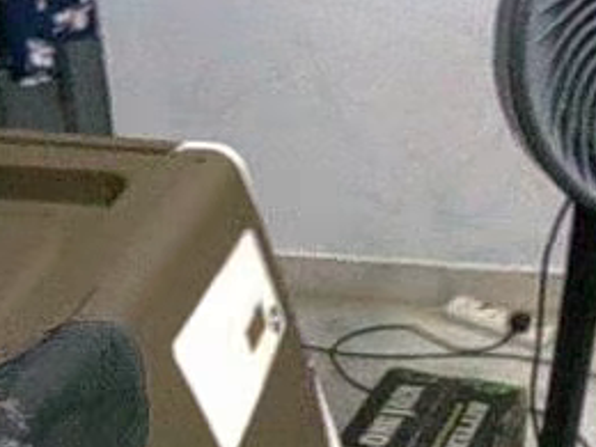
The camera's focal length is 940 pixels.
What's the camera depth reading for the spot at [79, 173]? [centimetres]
38.9 cm
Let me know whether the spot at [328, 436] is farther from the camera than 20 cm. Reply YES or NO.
YES
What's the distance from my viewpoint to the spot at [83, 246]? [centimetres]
31.8 cm
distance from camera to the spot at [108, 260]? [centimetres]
30.6 cm
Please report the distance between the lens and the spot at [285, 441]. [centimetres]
40.1 cm
